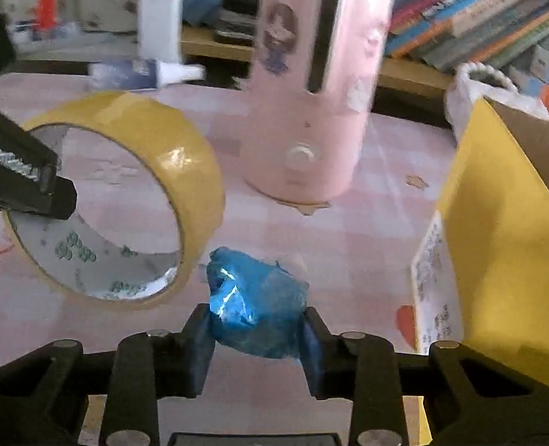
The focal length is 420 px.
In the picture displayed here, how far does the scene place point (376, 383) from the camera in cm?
7.5

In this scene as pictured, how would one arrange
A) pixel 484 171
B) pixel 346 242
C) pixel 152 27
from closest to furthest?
pixel 484 171, pixel 346 242, pixel 152 27

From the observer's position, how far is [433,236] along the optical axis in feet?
0.754

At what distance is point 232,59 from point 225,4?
69 millimetres

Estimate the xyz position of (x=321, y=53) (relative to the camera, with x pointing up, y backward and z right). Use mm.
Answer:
(96, -230, 28)

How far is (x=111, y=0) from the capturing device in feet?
1.748

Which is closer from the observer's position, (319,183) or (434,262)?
(434,262)

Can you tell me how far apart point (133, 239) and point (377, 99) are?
1.125 ft

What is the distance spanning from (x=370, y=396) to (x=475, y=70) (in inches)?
19.87

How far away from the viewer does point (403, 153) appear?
389 millimetres

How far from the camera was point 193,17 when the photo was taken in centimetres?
48.1

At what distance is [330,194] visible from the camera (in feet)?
0.993

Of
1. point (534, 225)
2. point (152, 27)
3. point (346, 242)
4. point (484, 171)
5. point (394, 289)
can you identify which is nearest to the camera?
point (534, 225)

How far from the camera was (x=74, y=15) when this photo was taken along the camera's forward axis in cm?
54.3

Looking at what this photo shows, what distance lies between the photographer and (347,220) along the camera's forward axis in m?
0.294

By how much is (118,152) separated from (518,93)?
16.91 inches

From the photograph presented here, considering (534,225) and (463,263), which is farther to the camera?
(463,263)

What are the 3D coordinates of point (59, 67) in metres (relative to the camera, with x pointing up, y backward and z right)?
(0.194, -0.462, -0.266)

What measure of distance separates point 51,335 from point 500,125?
23.3 centimetres

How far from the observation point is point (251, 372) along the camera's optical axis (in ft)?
0.633

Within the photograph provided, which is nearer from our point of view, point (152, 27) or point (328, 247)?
point (328, 247)

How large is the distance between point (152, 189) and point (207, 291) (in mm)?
102

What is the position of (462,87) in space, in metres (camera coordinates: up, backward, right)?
(0.142, -0.408, 0.201)
